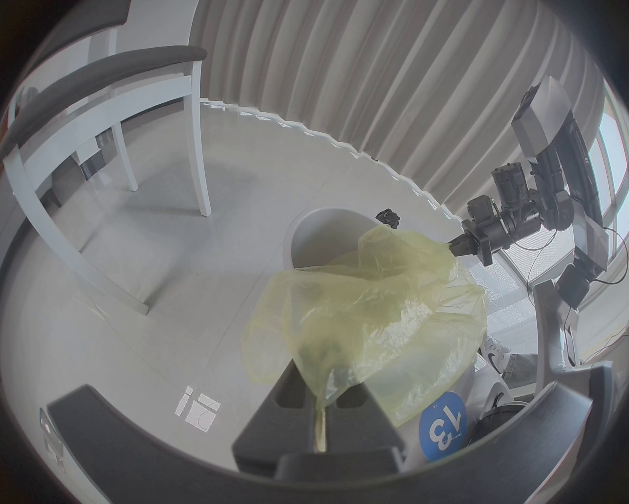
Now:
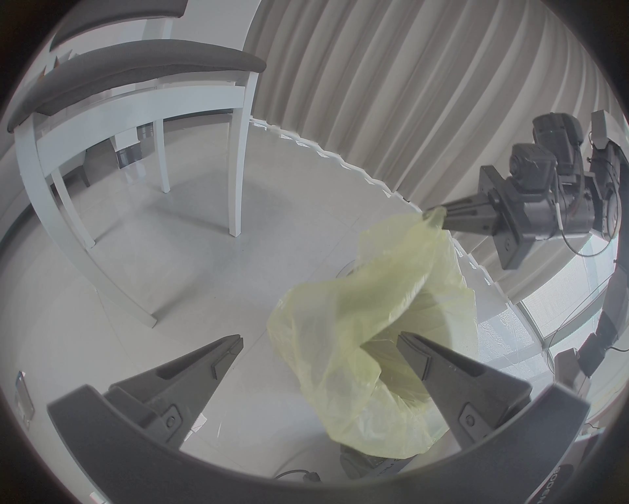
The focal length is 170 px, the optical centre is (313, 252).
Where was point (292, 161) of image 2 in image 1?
[254, 137]
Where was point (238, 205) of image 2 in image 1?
[203, 186]
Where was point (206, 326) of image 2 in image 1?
[195, 301]
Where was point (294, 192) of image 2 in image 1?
[259, 166]
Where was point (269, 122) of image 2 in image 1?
[226, 101]
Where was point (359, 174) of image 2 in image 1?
[324, 139]
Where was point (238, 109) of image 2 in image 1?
[187, 98]
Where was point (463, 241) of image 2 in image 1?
[435, 192]
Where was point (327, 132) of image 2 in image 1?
[286, 103]
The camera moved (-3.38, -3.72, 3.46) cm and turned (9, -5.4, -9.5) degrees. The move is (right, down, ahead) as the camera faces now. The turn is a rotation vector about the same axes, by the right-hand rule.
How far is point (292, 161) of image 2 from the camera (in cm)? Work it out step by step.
In image 1: (254, 137)
Lens distortion: too large to triangulate
Depth ≈ 97.5 cm
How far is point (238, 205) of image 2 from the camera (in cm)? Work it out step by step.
In image 1: (203, 186)
Lens distortion: too large to triangulate
Depth ≈ 41.7 cm
